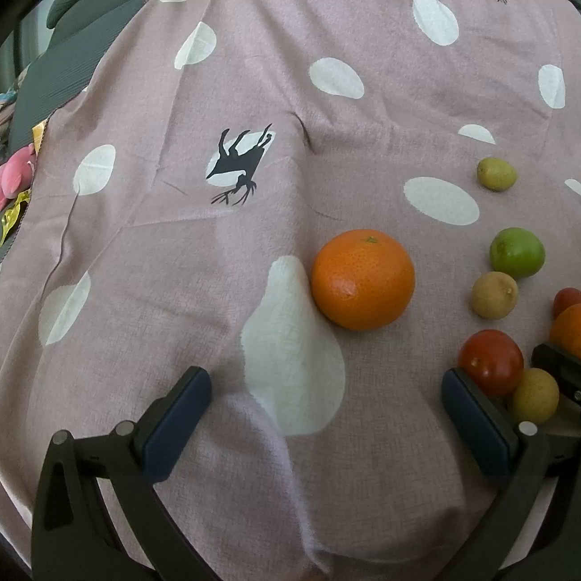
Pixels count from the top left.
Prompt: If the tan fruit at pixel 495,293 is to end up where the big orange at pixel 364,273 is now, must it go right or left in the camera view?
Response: left

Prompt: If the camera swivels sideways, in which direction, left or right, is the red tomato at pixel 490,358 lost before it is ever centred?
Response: left

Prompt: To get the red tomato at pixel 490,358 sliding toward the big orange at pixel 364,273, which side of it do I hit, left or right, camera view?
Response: right

